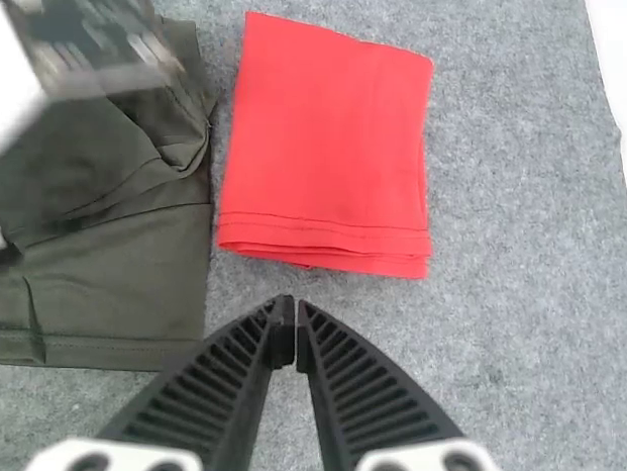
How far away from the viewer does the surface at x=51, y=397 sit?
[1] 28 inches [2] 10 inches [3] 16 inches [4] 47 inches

[2] 10 inches

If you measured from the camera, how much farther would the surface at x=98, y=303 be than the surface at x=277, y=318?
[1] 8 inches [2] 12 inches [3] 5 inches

[3] 5 inches

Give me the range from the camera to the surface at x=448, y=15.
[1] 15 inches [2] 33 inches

[1] 15 inches

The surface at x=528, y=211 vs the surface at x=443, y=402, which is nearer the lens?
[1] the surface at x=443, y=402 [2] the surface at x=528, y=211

[1] the surface at x=443, y=402

